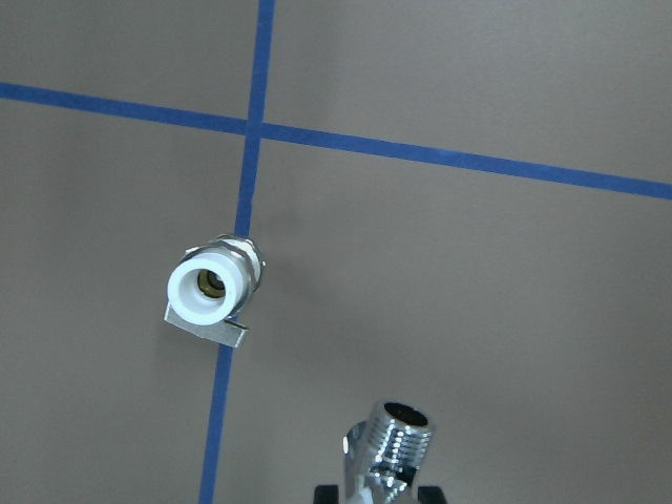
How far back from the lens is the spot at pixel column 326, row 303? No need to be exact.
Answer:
roughly 33 cm
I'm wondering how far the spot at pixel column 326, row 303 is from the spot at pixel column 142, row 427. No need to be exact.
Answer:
roughly 16 cm
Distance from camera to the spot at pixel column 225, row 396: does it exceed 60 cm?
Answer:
no
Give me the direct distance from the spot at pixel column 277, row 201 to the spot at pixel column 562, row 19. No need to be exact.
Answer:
roughly 21 cm
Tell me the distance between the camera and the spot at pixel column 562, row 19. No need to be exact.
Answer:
roughly 30 cm
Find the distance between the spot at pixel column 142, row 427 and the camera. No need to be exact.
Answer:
roughly 34 cm
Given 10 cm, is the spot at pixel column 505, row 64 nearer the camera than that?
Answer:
no
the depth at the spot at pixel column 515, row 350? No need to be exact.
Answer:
roughly 33 cm
